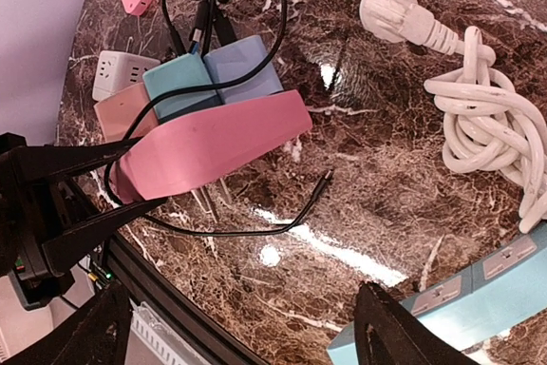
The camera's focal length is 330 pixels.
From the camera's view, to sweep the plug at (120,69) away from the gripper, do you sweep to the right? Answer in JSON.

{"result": "no"}

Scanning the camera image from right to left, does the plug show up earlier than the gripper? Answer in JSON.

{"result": "no"}

